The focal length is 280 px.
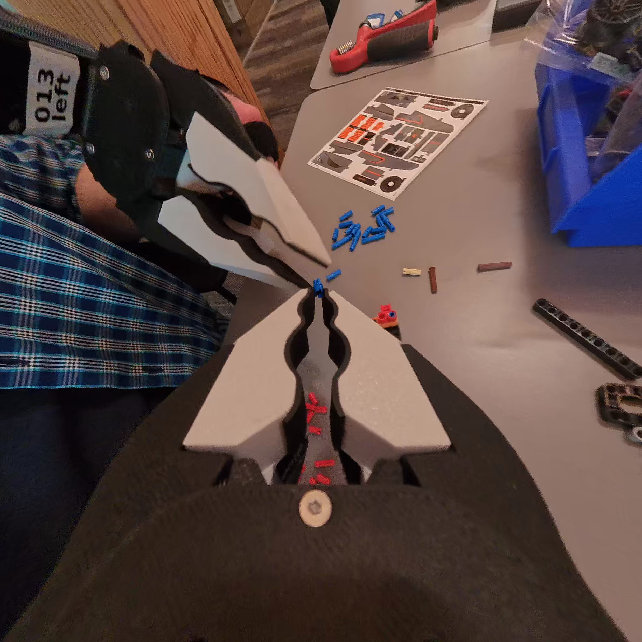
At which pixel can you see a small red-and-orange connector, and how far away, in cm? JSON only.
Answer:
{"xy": [385, 315], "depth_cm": 22.3}

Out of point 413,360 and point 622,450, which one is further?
point 622,450

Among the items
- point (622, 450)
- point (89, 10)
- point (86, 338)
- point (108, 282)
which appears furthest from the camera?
point (89, 10)

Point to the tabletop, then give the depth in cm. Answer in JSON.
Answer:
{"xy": [470, 362], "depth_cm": 21.0}

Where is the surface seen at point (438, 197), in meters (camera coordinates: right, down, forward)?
(0.120, -0.126, 0.281)

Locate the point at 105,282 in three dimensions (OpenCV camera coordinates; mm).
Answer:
(-190, -34, 241)

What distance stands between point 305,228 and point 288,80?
2705 mm

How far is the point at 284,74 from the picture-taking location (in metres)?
2.202

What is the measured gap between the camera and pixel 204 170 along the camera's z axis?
148 mm

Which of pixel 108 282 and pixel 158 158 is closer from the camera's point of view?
pixel 158 158

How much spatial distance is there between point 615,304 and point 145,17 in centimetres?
57.1

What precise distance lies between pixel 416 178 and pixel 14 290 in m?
0.362

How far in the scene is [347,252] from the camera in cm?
29.1

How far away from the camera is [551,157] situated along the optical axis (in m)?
0.210

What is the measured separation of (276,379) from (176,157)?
15.2cm

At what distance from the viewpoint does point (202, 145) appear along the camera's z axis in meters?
0.143

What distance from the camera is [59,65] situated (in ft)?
0.416

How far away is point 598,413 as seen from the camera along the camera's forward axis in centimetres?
17.5

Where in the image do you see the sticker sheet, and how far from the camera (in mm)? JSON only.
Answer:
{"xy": [399, 143], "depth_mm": 332}

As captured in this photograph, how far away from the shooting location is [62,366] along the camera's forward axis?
0.194 meters
